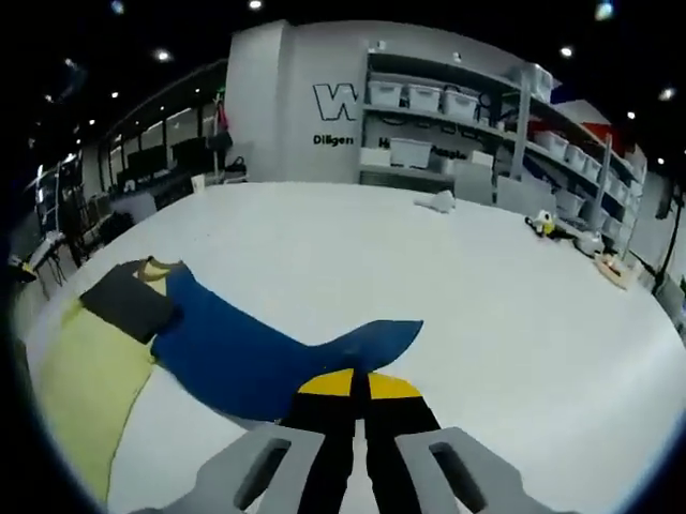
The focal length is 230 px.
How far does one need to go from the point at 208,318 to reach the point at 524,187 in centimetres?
134.6

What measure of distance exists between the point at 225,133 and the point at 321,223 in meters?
2.349

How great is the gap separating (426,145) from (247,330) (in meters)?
2.189

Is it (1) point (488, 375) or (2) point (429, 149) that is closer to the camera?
(1) point (488, 375)

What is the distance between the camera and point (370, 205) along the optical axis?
69.0 cm

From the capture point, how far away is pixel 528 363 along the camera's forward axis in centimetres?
21.5

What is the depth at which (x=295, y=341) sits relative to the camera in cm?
24.5

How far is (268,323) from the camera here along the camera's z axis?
10.40 inches

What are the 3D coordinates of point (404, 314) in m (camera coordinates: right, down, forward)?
(0.066, 0.063, 0.295)

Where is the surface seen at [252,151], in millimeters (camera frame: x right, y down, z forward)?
(-1014, -1140, 1849)

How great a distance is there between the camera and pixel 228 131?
6.362 ft

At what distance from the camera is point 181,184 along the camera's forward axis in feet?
5.627

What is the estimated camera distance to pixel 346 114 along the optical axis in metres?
2.065

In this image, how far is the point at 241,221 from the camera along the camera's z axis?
0.542 metres

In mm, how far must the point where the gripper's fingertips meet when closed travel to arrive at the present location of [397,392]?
42

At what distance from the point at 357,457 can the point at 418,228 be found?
1.678 ft

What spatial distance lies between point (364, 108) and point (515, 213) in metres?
1.425

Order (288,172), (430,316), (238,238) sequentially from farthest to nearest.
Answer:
(288,172), (238,238), (430,316)

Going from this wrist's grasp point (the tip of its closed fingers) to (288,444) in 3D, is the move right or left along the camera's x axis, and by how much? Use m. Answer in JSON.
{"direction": "left", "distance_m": 0.032}

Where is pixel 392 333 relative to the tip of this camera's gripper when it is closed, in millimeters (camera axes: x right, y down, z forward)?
(13, -12, 16)

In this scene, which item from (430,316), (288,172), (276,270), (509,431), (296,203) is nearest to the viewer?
(509,431)

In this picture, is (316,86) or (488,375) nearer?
(488,375)

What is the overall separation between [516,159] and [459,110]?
67.9 cm

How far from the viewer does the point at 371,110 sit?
6.467ft

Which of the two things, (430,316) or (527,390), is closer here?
(527,390)

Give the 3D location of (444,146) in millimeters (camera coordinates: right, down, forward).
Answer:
(986, -1351, 2125)

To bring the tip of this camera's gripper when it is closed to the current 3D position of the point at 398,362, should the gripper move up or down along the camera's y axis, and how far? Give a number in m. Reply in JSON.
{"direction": "down", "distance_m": 0.049}
